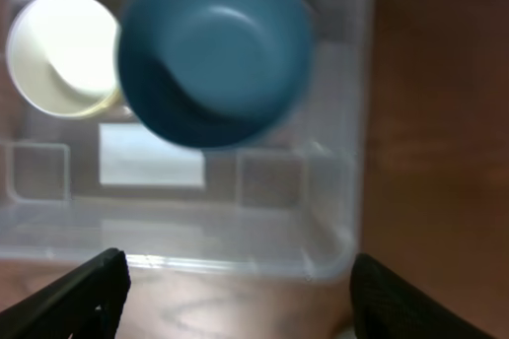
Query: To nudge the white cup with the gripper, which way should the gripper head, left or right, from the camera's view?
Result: Left
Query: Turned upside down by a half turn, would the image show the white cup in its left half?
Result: No
